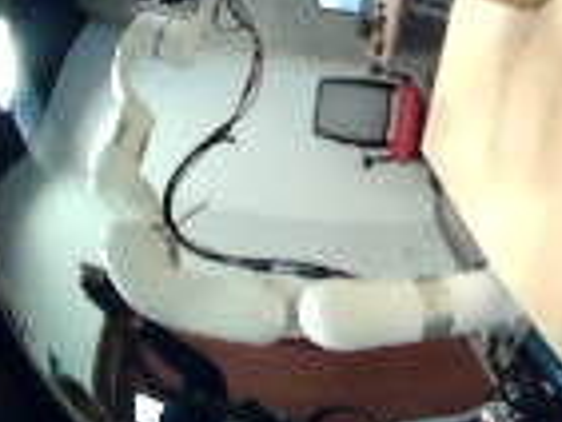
<question>Which is further into the scene, the spot at [320, 189] or the spot at [460, 308]?
A: the spot at [460, 308]
B: the spot at [320, 189]</question>
<answer>B</answer>
<question>Can you estimate how far the spot at [528, 201] is from the spot at [320, 189]?
A: 201.0 centimetres
B: 310.1 centimetres
C: 130.2 centimetres</question>
<answer>A</answer>
<question>Of the spot at [336, 212] and the spot at [424, 316], which lies nearer to the camera?
A: the spot at [336, 212]
B: the spot at [424, 316]</question>
<answer>B</answer>
<question>How far from the spot at [424, 316] is the spot at [460, 308]?
A: 5.4 centimetres
B: 2.5 centimetres
C: 1.2 centimetres</question>
<answer>A</answer>
